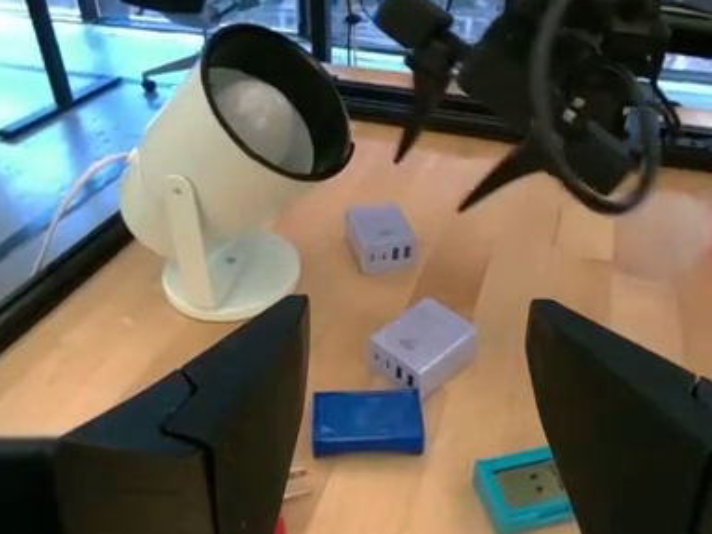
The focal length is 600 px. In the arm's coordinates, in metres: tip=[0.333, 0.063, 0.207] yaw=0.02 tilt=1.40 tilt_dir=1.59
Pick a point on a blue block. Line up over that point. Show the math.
Blue block: at (365, 419)
Where the gripper would land: below the picture
Offset right in the picture ≈ -0.004 m
Offset up in the picture ≈ 0.149 m
Picture right, in the arm's axes = (cos(yaw), sin(yaw)) = (cos(0.02), sin(0.02)) = (1.000, 0.020)
Picture up, in the arm's axes = (-sin(yaw), cos(yaw)) = (-0.020, 1.000)
Move = offset right * picture right + offset up * picture up = -0.004 * (1.000, 0.020) + 0.149 * (-0.020, 1.000) = (-0.007, 0.149) m
New position = tip + move = (0.333, 0.063) + (-0.007, 0.149) = (0.326, 0.212) m
Length of the move = sqrt((-0.007)^2 + 0.149^2) = 0.149 m
Already lined up (within 0.02 m)? 0.149 >= 0.02, so no
